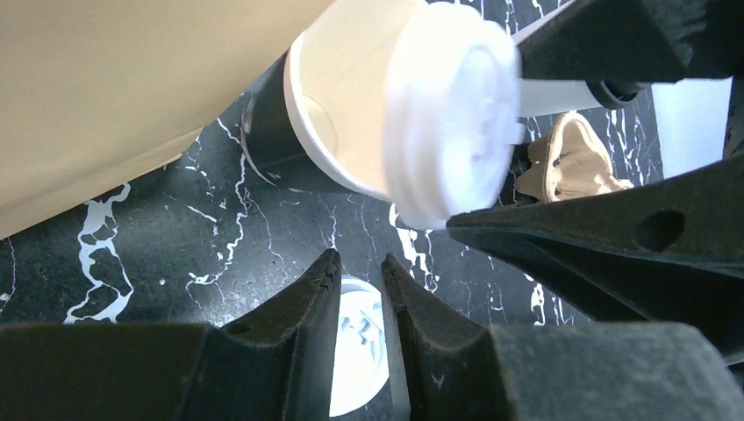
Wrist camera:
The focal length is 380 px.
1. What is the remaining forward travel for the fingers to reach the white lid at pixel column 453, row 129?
32 mm
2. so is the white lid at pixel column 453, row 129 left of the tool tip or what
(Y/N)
N
